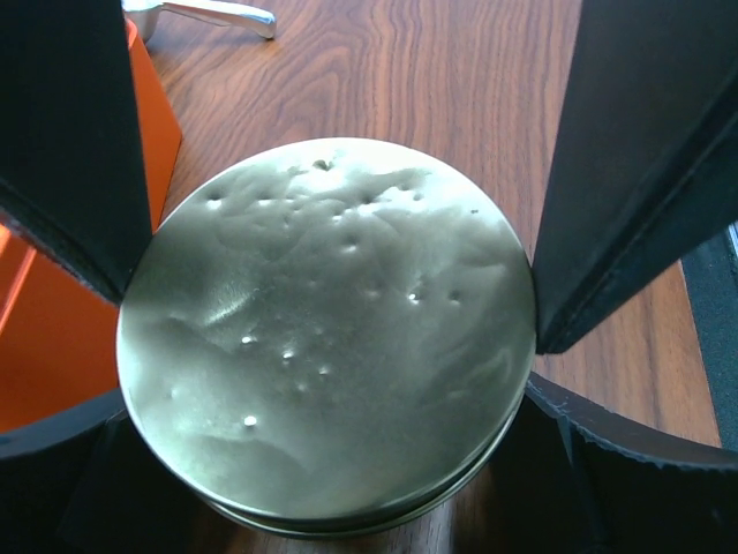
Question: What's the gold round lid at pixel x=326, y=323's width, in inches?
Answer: Around 3.0 inches across.

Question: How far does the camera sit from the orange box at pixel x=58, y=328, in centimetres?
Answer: Roughly 12.5 centimetres from the viewpoint.

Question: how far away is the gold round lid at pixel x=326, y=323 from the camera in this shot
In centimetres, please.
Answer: I'd say 8.1 centimetres.

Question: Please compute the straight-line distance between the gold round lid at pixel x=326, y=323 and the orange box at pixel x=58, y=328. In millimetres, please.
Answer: Roughly 92 millimetres.

